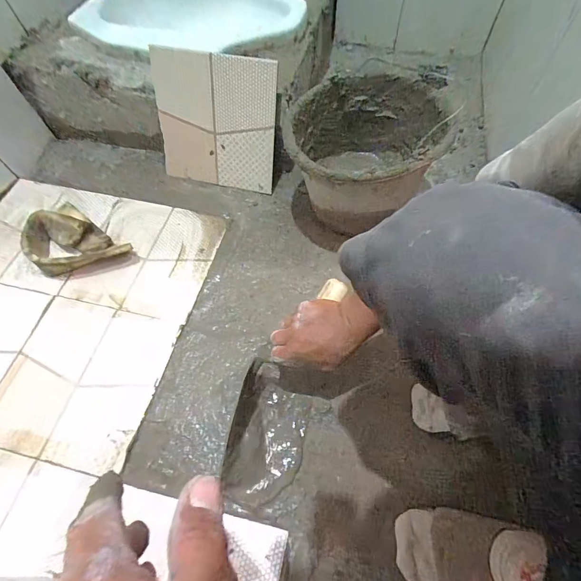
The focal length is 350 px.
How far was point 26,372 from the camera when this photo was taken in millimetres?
579

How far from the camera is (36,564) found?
1.483 ft

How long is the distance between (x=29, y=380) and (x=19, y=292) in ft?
0.606

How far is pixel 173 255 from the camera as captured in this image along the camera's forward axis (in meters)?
0.693

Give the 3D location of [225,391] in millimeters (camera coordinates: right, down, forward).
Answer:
(-103, 160, 559)

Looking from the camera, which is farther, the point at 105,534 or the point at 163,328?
the point at 163,328

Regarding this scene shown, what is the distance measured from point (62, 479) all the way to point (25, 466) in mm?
62

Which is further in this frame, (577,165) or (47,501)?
(47,501)

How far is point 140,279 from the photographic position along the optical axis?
66.9cm

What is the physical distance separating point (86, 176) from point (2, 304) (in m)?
0.371

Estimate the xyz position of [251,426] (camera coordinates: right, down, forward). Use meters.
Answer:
(-0.058, 0.203, 0.524)

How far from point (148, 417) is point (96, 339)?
16.9 cm

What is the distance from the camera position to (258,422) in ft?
1.735

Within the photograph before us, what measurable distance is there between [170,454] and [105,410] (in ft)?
0.408

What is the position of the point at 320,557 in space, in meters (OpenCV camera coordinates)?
(0.039, 0.347, 0.458)

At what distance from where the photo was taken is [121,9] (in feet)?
3.308

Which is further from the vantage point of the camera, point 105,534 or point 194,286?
point 194,286

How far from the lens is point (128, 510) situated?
18.73 inches

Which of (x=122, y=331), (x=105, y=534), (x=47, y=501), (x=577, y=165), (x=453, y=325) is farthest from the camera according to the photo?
(x=122, y=331)

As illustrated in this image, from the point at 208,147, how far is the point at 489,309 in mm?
718

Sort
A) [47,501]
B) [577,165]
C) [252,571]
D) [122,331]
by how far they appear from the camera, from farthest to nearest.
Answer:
[122,331] → [47,501] → [252,571] → [577,165]

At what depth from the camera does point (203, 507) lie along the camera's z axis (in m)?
0.156

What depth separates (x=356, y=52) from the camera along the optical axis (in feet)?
3.695
